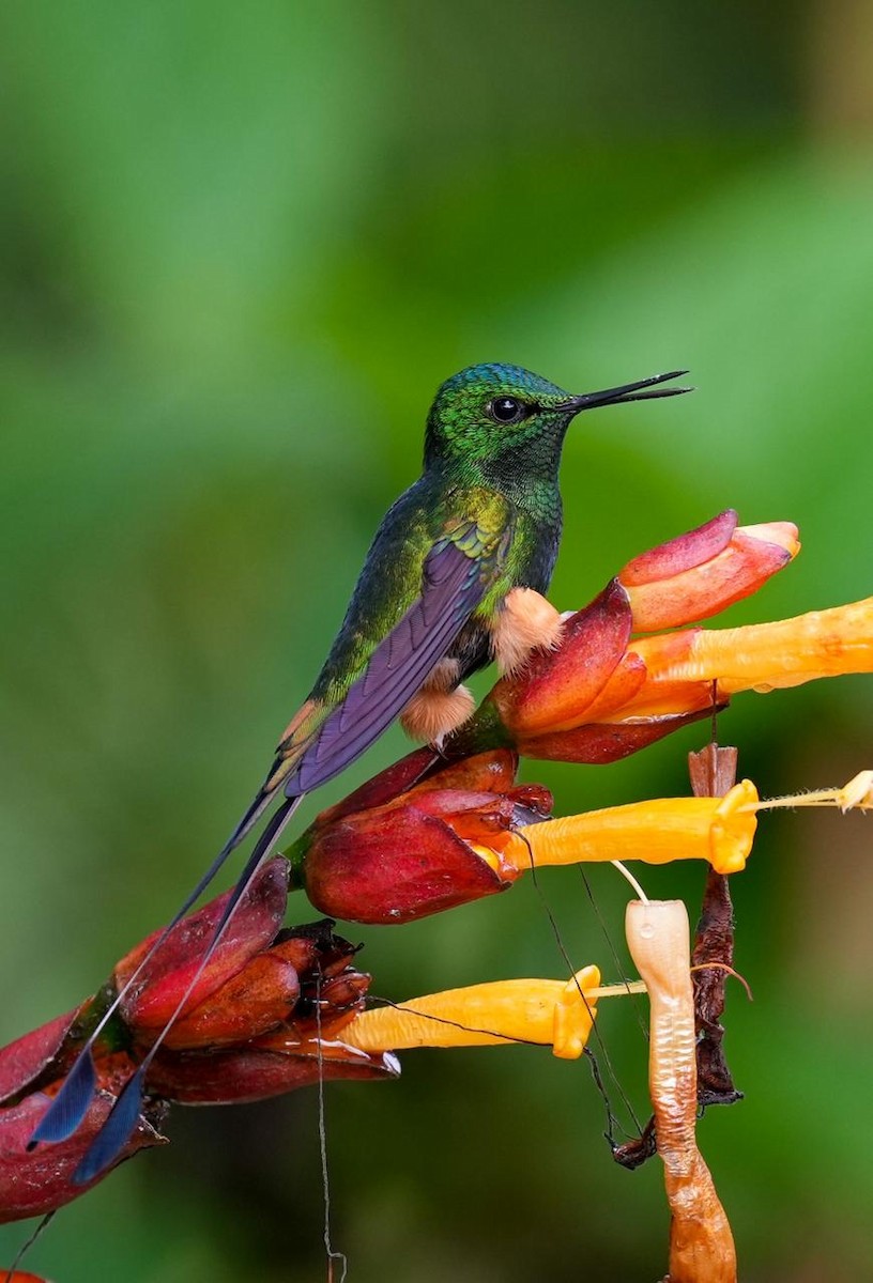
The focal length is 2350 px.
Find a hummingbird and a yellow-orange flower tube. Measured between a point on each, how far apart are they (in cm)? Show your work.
Hummingbird: pixel (407, 634), depth: about 26.0 cm
Yellow-orange flower tube: pixel (643, 834), depth: about 23.2 cm
Difference across the image: about 3.1 cm
Depth difference = 26.0 - 23.2 = 2.8 cm
Distance = sqrt(difference across the image^2 + depth difference^2) = sqrt(3.1^2 + 2.8^2) = 4.2 cm
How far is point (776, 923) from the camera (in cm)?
33.0
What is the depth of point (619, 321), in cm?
36.5
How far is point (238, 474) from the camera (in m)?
0.352
